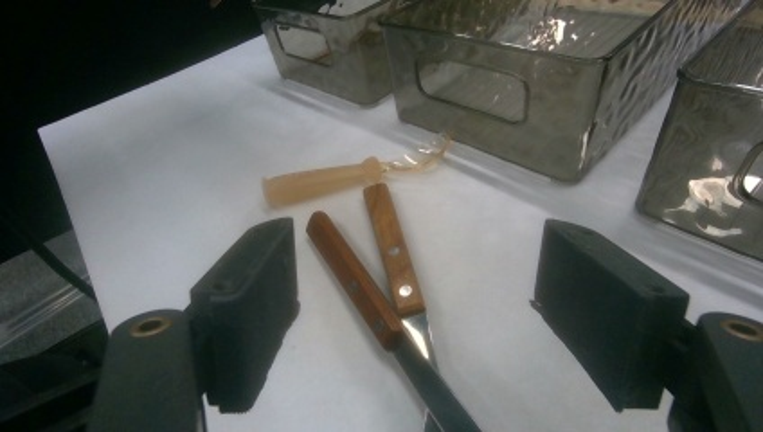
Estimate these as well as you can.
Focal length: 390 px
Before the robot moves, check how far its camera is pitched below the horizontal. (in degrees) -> approximately 44°
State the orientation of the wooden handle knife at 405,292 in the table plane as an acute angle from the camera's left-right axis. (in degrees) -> approximately 79°
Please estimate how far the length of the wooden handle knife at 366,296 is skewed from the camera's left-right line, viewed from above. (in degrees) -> approximately 61°
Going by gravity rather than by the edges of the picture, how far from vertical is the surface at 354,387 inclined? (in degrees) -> approximately 90°
